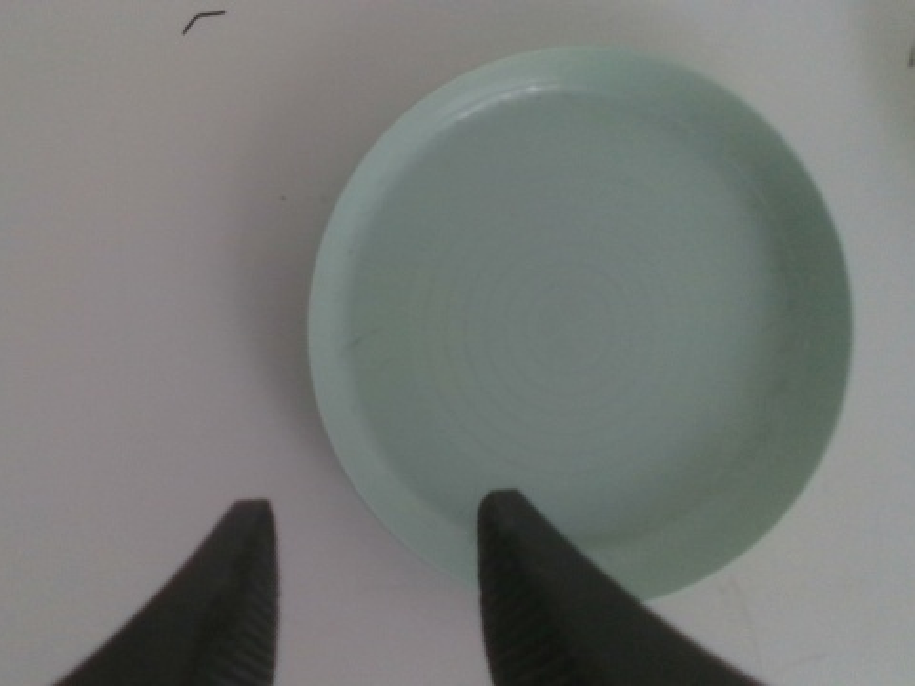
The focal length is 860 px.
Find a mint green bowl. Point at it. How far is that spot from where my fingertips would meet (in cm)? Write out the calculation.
Where the fingertips would meet: pixel (386, 568), depth ≈ 11.9 cm
Mint green bowl: pixel (584, 313), depth ≈ 30.6 cm
Ahead = object depth - fingertip depth = 30.6 - 11.9 = 18.7 cm
Right of the fingertips ≈ 7.6 cm
Down from the fingertips ≈ -4.2 cm
Distance = sqrt(ahead^2 + right^2 + down^2) = sqrt(18.7^2 + 7.6^2 + (-4.2)^2) = 20.6 cm
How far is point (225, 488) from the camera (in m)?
0.300
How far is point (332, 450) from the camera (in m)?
0.303
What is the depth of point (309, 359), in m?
0.289
